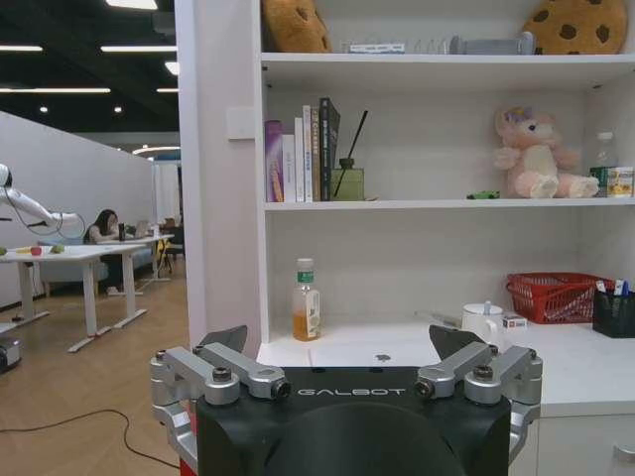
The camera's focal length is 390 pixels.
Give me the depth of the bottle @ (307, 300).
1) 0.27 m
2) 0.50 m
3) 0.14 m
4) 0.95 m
4)
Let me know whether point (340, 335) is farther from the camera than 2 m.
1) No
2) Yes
1)
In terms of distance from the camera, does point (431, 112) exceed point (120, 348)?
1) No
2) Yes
1)
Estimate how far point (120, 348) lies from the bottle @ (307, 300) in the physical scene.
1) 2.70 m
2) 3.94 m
1)
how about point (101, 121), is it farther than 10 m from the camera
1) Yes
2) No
2)
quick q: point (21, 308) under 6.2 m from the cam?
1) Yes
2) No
1)
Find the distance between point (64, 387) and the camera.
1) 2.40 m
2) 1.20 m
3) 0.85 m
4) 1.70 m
1)
